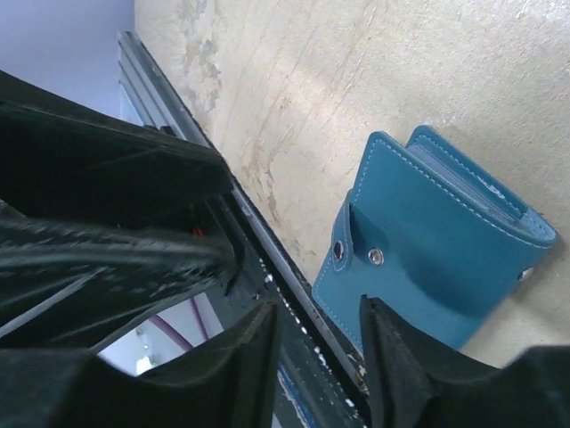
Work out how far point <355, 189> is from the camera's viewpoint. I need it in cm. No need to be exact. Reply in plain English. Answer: From the viewpoint of this photo, point <355, 189> is 17 cm away.
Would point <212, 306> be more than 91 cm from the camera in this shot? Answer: no
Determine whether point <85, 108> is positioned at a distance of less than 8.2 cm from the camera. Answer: no
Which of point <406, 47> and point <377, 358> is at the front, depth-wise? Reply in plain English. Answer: Of point <406, 47> and point <377, 358>, the one in front from the camera's view is point <377, 358>.
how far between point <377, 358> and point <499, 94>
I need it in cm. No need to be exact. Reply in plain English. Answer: Point <377, 358> and point <499, 94> are 10 cm apart.
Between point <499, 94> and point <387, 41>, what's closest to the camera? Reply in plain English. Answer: Weighing point <499, 94> against point <387, 41> for camera distance, the nearer is point <499, 94>.
